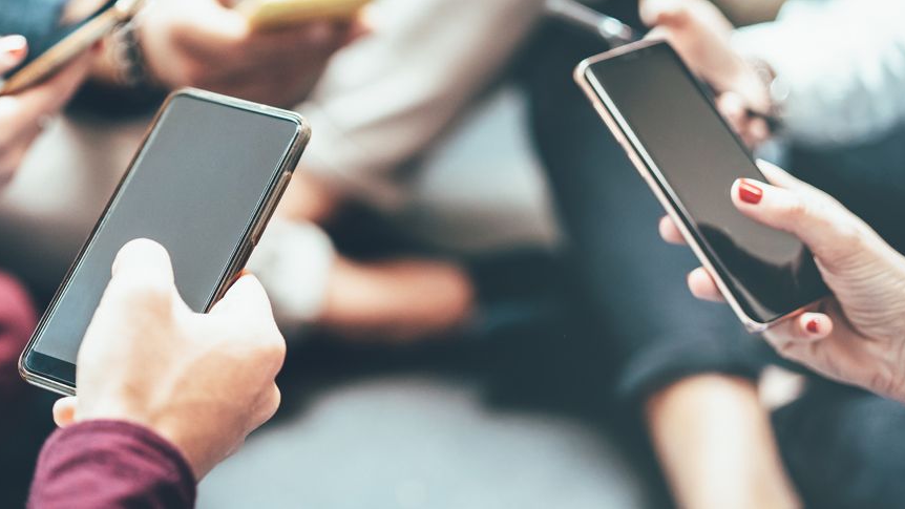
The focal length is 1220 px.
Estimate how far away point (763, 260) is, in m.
0.559
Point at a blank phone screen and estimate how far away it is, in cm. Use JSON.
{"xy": [706, 179], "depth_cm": 57.1}
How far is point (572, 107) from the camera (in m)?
0.750
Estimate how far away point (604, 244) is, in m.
0.710
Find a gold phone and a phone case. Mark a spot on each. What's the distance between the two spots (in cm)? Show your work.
Gold phone: at (177, 211), depth ≈ 54.6 cm
Phone case: at (239, 252), depth ≈ 52.6 cm
Offset in the image plane ≈ 3.4 cm
Depth offset = 54.6 - 52.6 = 2.0 cm
Total distance = sqrt(offset in the image plane^2 + depth offset^2) = sqrt(3.4^2 + 2.0^2) = 3.9 cm
